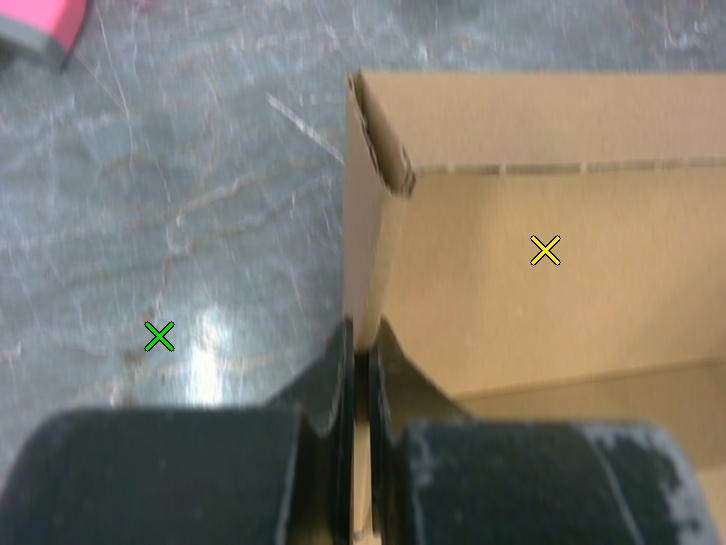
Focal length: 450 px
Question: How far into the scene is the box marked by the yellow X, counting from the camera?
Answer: 188 millimeters

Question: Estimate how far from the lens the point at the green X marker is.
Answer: 232 millimeters

